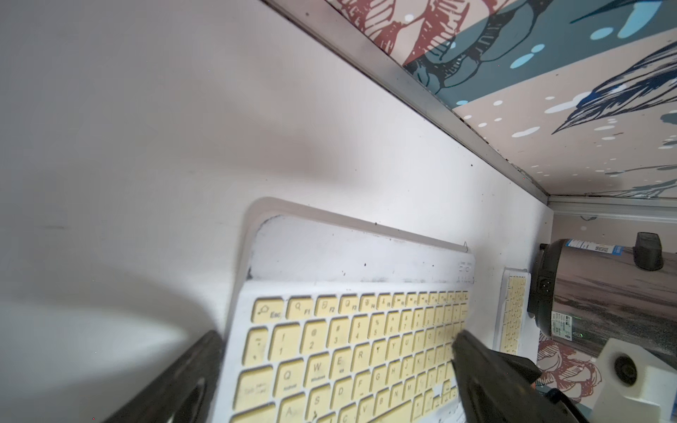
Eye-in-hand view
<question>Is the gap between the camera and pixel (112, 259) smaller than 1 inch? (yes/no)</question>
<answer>No.</answer>
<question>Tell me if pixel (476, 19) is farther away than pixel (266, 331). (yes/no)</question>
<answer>Yes.</answer>
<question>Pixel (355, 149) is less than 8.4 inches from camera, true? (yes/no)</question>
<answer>Yes.</answer>
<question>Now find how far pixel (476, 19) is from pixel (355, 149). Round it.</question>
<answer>4 inches.</answer>
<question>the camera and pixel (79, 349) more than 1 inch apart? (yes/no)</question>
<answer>Yes.</answer>
